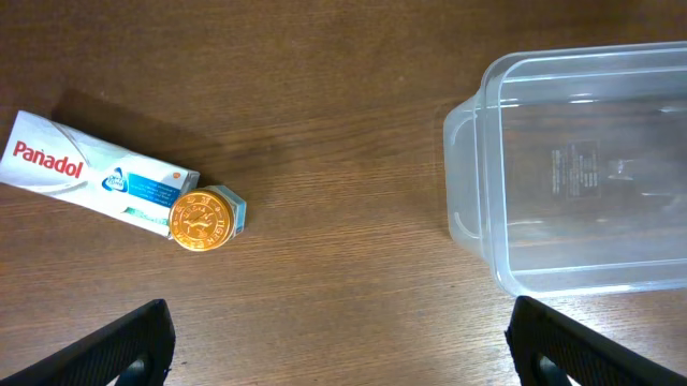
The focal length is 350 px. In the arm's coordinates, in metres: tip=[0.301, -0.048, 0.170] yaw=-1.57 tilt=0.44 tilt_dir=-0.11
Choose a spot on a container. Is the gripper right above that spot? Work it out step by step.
Container: pixel (566, 134)
Spot straight below the gripper: (331, 233)
Gap right in the picture ~ 0.193 m
Gap up in the picture ~ 0.082 m
Picture right, in the arm's axes = (cos(yaw), sin(yaw)) = (cos(-1.57), sin(-1.57)) = (0.001, -1.000)
Picture up, in the arm's axes = (-sin(yaw), cos(yaw)) = (1.000, 0.001)
Move = gap right * picture right + gap up * picture up = 0.193 * (0.001, -1.000) + 0.082 * (1.000, 0.001) = (0.082, -0.193) m
New position = tip + move = (0.301, -0.048) + (0.082, -0.193) = (0.383, -0.241) m
Distance to move = sqrt(0.082**2 + (-0.193)**2) = 0.210 m
Lined up (within 0.02 m)? 0.210 >= 0.02, so no
